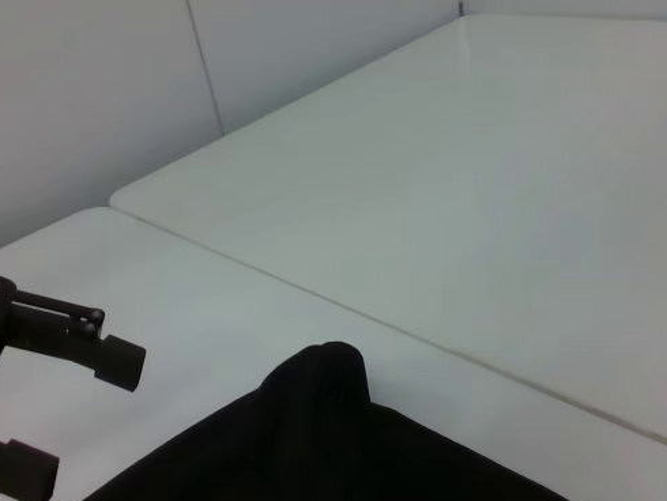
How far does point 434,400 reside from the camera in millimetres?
462

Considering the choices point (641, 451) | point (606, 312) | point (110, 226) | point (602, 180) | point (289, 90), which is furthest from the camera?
point (289, 90)

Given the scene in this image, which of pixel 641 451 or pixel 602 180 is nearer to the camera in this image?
pixel 641 451

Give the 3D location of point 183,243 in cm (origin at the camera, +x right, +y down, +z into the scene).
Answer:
(-12.8, -0.6, 69.9)

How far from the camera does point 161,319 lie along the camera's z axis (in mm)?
596

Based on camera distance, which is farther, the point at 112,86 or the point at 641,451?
the point at 112,86

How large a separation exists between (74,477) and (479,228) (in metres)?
0.333

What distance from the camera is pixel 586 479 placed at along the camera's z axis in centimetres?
39.4

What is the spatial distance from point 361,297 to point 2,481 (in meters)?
0.302

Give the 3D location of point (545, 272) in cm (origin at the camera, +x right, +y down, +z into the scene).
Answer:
(14.0, 1.5, 55.3)

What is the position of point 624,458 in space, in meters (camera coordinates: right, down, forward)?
(0.139, 0.099, 0.402)

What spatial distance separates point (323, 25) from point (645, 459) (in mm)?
710

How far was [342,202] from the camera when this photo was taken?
70.6 centimetres

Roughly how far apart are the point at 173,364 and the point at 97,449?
8.2cm

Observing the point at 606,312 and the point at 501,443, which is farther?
the point at 606,312

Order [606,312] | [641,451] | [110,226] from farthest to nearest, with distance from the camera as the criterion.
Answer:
[110,226], [606,312], [641,451]

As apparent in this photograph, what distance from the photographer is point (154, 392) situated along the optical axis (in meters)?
0.519

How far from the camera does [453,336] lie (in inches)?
20.08

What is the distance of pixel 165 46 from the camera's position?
87.0 centimetres

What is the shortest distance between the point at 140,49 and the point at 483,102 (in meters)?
0.357

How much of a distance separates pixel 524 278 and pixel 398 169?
0.223 metres

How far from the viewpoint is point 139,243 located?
28.18 inches

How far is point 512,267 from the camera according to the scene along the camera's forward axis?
0.565m
